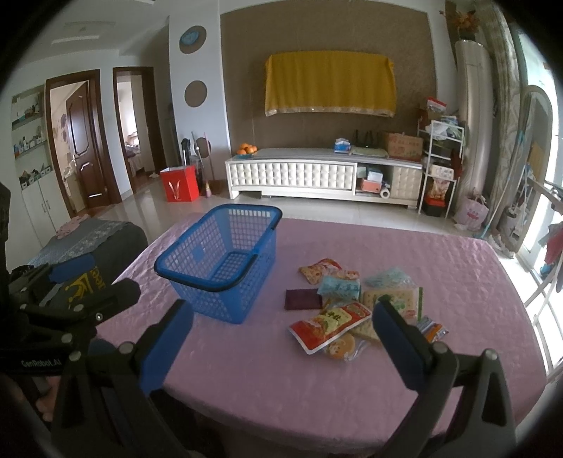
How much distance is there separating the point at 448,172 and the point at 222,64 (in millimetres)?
2222

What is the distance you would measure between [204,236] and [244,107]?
1.80 meters

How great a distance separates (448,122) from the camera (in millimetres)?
1080

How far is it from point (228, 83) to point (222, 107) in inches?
10.44

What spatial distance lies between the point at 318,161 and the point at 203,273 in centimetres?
138.5

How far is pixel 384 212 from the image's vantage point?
1.56 m

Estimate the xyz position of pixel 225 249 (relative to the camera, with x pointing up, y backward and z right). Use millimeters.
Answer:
(-26, -532, -145)

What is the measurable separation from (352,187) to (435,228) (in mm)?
743

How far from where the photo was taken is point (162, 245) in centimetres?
58.8

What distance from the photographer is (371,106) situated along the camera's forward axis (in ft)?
4.67

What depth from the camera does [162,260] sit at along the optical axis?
333 mm

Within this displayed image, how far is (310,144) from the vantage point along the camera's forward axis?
181.4 cm

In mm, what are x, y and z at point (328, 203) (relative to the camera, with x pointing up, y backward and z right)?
(292, -1725, 378)

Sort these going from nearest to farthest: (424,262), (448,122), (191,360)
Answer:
(191,360), (424,262), (448,122)

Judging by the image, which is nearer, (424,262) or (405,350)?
(405,350)

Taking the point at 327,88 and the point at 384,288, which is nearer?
the point at 384,288

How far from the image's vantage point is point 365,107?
56.81 inches

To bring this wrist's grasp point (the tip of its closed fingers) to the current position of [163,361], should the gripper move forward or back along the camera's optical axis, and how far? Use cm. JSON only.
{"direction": "back", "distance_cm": 6.0}

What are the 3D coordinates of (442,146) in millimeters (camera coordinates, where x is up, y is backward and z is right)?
(709, -1192, 1219)

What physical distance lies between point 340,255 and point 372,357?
27.1 centimetres

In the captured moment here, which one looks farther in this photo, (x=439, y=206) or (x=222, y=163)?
(x=222, y=163)

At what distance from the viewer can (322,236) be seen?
0.58 meters

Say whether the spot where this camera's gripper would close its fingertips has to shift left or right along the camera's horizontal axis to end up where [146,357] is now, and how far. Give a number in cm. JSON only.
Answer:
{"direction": "left", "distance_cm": 5.1}

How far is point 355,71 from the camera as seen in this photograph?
128.2 cm

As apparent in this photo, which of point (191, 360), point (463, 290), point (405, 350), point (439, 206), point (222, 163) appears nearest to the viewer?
point (405, 350)

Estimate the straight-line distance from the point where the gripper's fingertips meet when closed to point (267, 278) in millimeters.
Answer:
335

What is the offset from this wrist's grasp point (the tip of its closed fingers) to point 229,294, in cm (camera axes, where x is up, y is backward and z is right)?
(-4.3, -17.1, -7.8)
